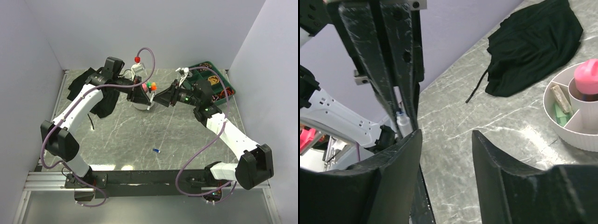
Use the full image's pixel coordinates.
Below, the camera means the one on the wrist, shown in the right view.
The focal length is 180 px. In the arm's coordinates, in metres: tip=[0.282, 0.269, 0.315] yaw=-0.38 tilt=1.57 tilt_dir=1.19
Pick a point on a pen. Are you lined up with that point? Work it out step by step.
Pen: pixel (403, 123)
Spot straight below the gripper: (539, 206)
Offset right in the picture ≈ -0.036 m
Offset up in the picture ≈ 0.016 m
Picture right, in the arm's axes = (cos(yaw), sin(yaw)) = (cos(-0.38), sin(-0.38)) = (0.929, -0.371)
Picture up, in the arm's axes = (-sin(yaw), cos(yaw)) = (0.371, 0.929)
Move = offset right · picture right + offset up · picture up = -0.036 · (0.929, -0.371) + 0.016 · (0.371, 0.929) = (-0.028, 0.028) m
New position = tip + move = (0.282, 0.269) + (-0.028, 0.028) = (0.254, 0.297) m
Distance to move = √((-0.028)² + 0.028²) = 0.040 m
Lined up (within 0.02 m)? 0.040 ≥ 0.02, so no
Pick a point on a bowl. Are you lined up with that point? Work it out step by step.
Bowl: pixel (579, 135)
Spot straight below the gripper: (539, 206)
Offset right in the picture ≈ 0.104 m
Offset up in the picture ≈ 0.072 m
Picture right, in the arm's axes = (cos(yaw), sin(yaw)) = (cos(-0.38), sin(-0.38)) = (0.929, -0.371)
Picture up, in the arm's axes = (-sin(yaw), cos(yaw)) = (0.371, 0.929)
Move = offset right · picture right + offset up · picture up = 0.104 · (0.929, -0.371) + 0.072 · (0.371, 0.929) = (0.123, 0.028) m
New position = tip + move = (0.282, 0.269) + (0.123, 0.028) = (0.405, 0.297) m
Distance to move = √(0.123² + 0.028²) = 0.126 m
Lined up (within 0.02 m)? 0.126 ≥ 0.02, so no
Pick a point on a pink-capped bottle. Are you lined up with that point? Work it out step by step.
Pink-capped bottle: pixel (585, 77)
Spot straight below the gripper: (539, 206)
Offset right in the picture ≈ 0.137 m
Offset up in the picture ≈ 0.123 m
Picture right, in the arm's axes = (cos(yaw), sin(yaw)) = (cos(-0.38), sin(-0.38)) = (0.929, -0.371)
Picture up, in the arm's axes = (-sin(yaw), cos(yaw)) = (0.371, 0.929)
Move = offset right · picture right + offset up · picture up = 0.137 · (0.929, -0.371) + 0.123 · (0.371, 0.929) = (0.173, 0.063) m
New position = tip + move = (0.282, 0.269) + (0.173, 0.063) = (0.455, 0.332) m
Distance to move = √(0.173² + 0.063²) = 0.184 m
Lined up (within 0.02 m)? 0.184 ≥ 0.02, so no
